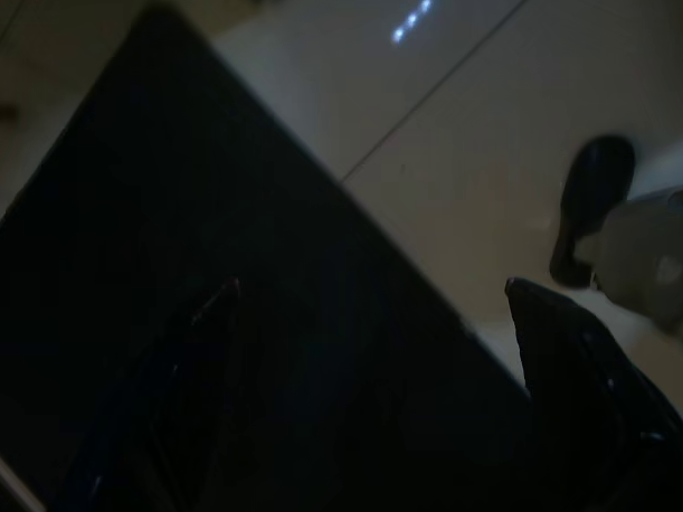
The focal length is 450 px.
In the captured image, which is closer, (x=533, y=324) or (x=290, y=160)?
(x=533, y=324)

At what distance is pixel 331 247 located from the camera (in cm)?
62.9

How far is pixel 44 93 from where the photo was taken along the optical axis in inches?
32.58

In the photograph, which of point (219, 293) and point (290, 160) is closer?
point (219, 293)

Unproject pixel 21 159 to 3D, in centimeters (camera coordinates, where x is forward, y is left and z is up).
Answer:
(83.4, 60.0, 18.1)

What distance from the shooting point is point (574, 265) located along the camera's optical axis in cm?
56.2

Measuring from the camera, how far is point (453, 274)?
1.995ft

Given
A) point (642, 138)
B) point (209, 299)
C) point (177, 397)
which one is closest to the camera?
point (177, 397)

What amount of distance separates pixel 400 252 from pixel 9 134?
2.556 feet

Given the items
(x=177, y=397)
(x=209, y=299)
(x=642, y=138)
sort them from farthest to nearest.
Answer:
(x=642, y=138) → (x=209, y=299) → (x=177, y=397)

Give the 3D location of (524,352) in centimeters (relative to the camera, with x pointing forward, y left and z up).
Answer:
(10.0, -4.1, -2.2)

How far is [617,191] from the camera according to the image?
21.37 inches

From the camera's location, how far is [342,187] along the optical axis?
625 mm

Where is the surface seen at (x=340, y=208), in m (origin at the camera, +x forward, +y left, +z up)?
(0.625, 0.002, 0.066)

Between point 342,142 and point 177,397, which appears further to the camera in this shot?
point 342,142

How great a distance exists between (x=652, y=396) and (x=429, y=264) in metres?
0.551

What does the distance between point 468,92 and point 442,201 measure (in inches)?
5.81

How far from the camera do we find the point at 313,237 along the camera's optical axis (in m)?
0.633

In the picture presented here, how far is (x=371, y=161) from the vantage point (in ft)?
2.034

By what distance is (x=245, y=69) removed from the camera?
2.075ft

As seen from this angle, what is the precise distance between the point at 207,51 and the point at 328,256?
0.343 m

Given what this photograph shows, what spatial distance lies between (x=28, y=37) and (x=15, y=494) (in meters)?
0.838

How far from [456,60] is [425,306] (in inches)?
12.97
